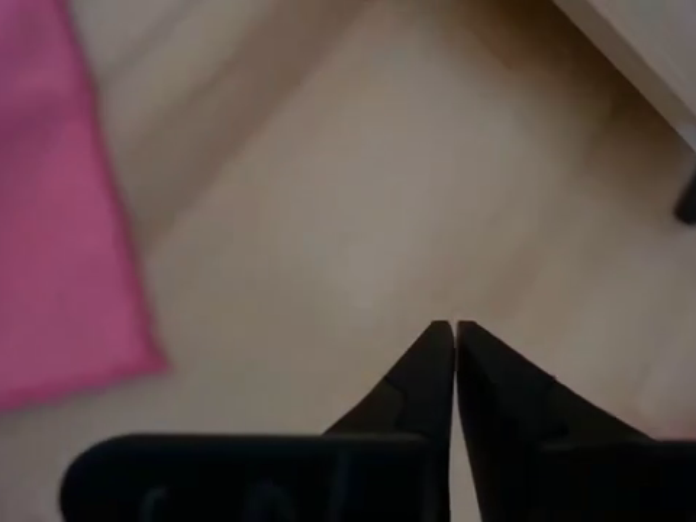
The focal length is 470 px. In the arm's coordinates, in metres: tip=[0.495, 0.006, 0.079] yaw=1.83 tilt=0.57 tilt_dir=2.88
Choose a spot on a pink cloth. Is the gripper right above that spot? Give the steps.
Pink cloth: at (45, 312)
Where the gripper would land: (374, 341)
Error right in the image: about -0.111 m
Error up in the image: about 0.011 m
Image right, in the arm's axes = (cos(yaw), sin(yaw)) = (cos(1.83), sin(1.83)) = (-0.256, 0.967)
Image up, in the arm's axes = (-sin(yaw), cos(yaw)) = (-0.967, -0.256)
Move = error right * image right + error up * image up = -0.111 * (-0.256, 0.967) + 0.011 * (-0.967, -0.256) = (0.018, -0.110) m
New position = tip + move = (0.495, 0.006) + (0.018, -0.110) = (0.513, -0.104) m
Distance to move = sqrt(0.018^2 + (-0.110)^2) = 0.111 m
Lined up (within 0.02 m)? 0.111 >= 0.02, so no
